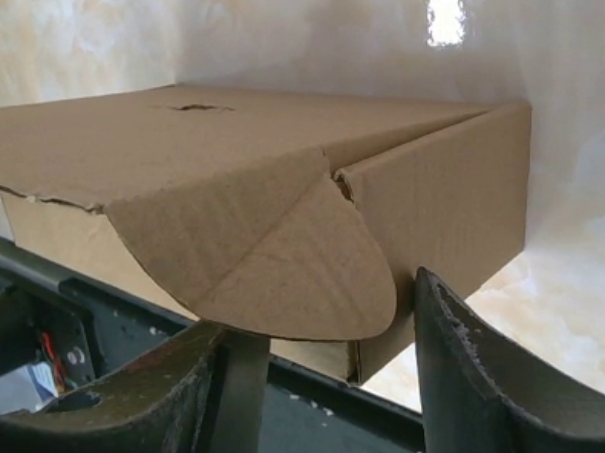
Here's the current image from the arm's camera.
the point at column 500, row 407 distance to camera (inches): 3
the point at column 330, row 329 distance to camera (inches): 5
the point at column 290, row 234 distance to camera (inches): 5
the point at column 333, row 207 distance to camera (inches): 5
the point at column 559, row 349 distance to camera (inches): 8
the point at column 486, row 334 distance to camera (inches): 4
